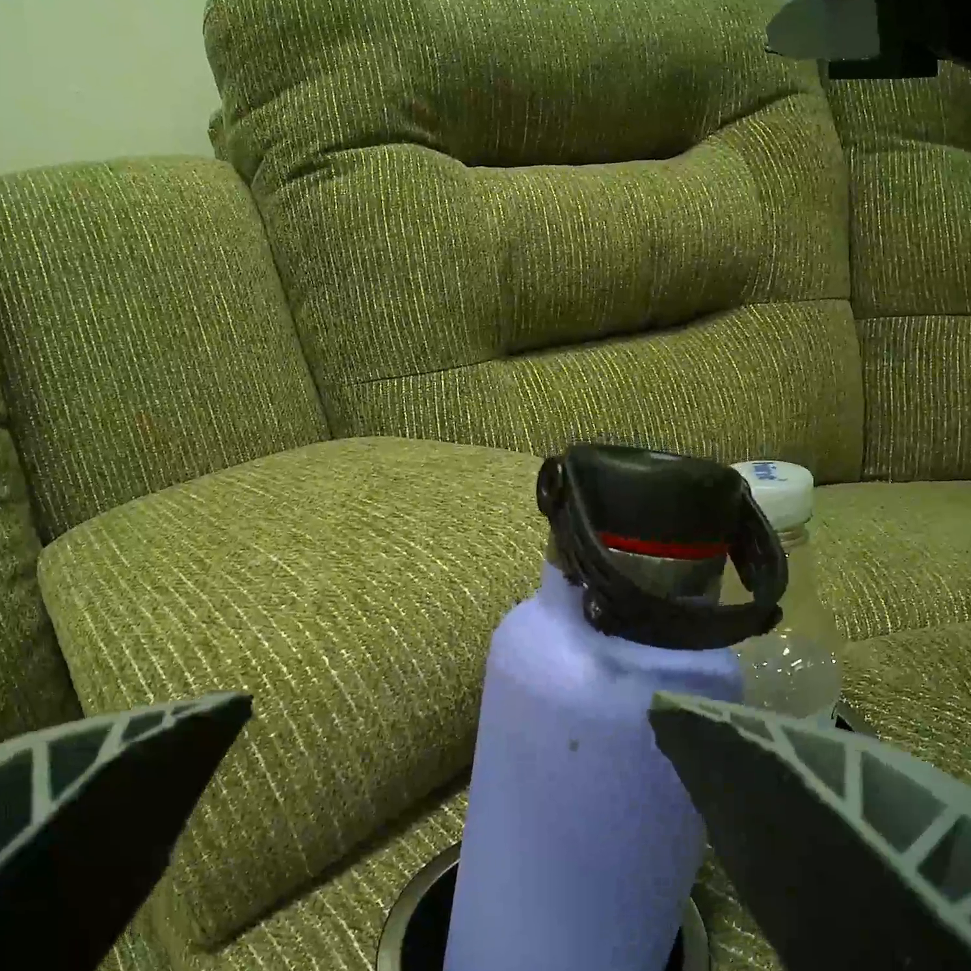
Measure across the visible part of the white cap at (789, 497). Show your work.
Physical size ≈ 2.6 cm
Opposite edges: (766, 460), (805, 522)
Size in the image = √((805 − 766)² + (522 − 460)²) = 73 px
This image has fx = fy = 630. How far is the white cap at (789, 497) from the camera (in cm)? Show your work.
Distance from the camera = focal length × physical size / size in the image = 630 × 2.6 / 73 = 22.4 cm
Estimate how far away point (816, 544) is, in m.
0.539
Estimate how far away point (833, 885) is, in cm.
6.6
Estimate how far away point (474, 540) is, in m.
0.304
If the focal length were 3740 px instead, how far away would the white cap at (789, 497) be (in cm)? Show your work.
Distance from the camera = focal length × physical size / size in the image = 3740 × 2.6 / 73 = 133.2 cm
